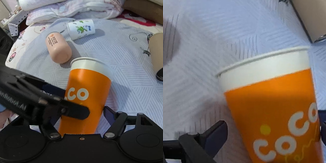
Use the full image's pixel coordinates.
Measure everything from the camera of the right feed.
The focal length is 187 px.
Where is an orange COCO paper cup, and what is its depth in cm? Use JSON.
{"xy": [278, 111], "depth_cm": 13.0}
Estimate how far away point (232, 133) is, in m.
0.180
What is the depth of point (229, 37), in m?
0.209
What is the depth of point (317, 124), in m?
0.149
